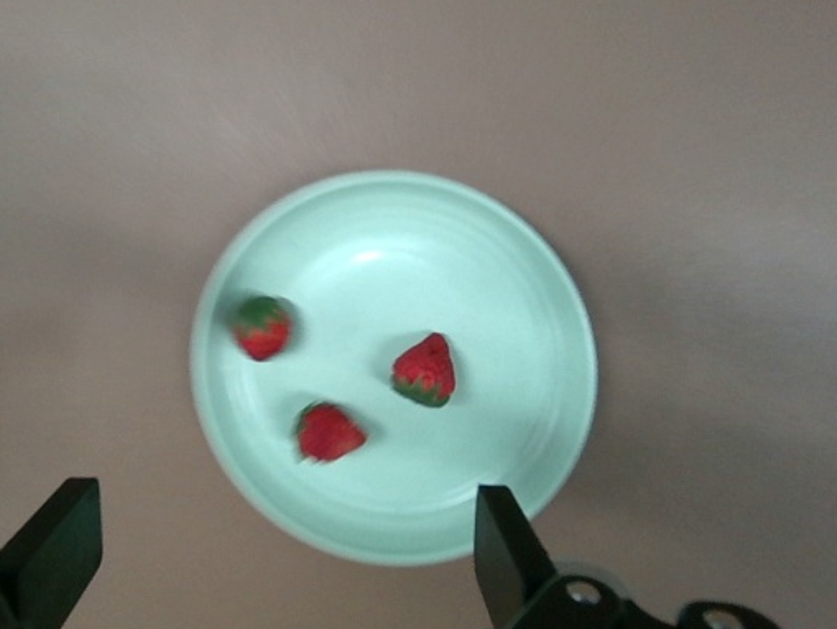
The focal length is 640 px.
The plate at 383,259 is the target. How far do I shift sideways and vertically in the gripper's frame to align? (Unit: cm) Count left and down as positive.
(-3.9, -5.7)
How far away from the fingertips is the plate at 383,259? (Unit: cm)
18.7
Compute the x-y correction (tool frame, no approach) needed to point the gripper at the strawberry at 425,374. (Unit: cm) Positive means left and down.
(-5.7, -0.2)
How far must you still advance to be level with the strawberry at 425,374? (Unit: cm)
14.8
